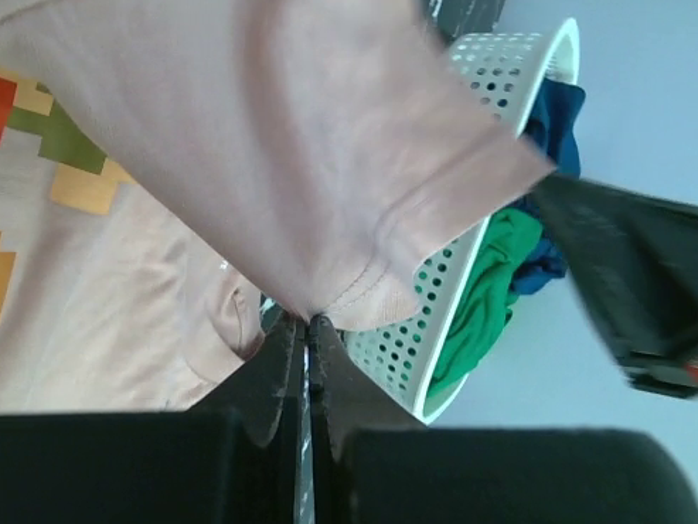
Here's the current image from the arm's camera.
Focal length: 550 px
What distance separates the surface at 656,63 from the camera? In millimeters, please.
571 mm
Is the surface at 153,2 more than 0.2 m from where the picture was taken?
no
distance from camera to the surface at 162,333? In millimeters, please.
250 mm
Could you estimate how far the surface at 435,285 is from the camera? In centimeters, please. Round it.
42 cm
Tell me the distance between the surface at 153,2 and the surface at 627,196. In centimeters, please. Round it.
19 cm
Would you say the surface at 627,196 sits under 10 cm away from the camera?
no
